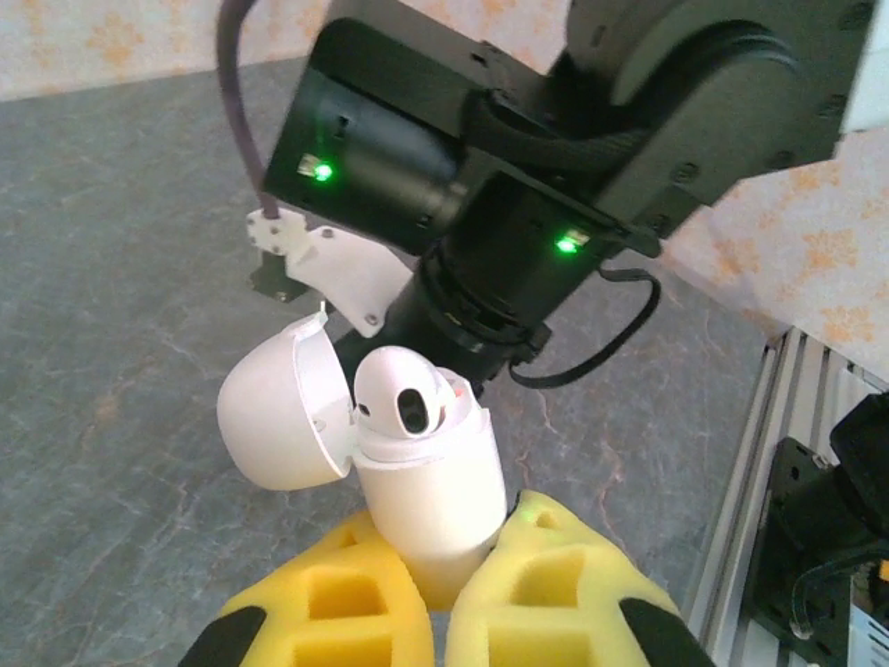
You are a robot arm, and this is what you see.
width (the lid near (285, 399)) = 1.8 cm
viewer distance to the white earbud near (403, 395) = 7.2 cm
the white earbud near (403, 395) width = 1.3 cm
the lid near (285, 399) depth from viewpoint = 6.9 cm
